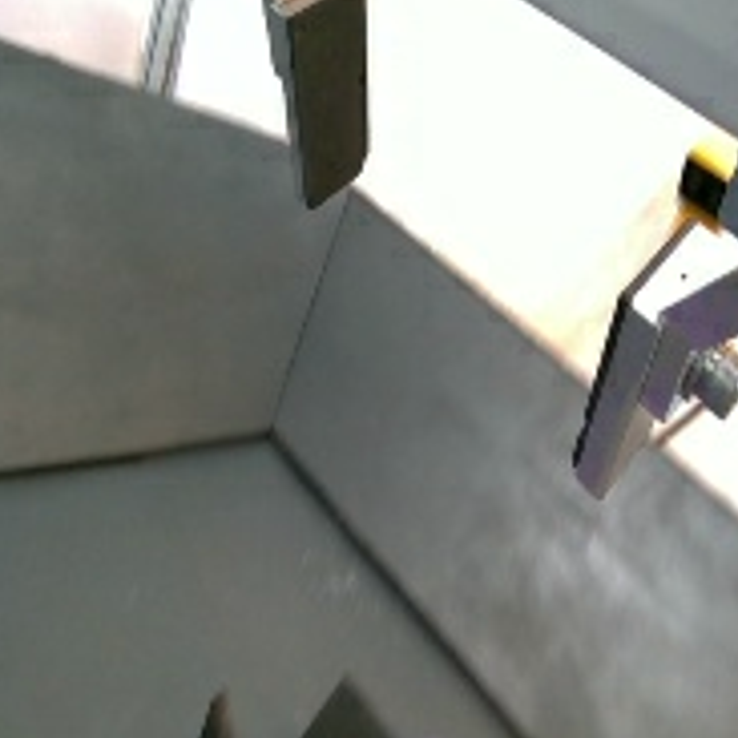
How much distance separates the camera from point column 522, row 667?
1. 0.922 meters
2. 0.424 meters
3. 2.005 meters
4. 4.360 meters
2

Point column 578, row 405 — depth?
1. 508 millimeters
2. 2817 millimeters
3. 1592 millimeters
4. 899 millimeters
1

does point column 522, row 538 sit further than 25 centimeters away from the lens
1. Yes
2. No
1

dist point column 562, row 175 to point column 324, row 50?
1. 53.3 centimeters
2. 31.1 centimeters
1

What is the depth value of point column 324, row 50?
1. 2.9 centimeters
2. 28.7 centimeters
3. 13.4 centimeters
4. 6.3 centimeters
3

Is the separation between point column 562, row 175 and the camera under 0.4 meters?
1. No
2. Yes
1

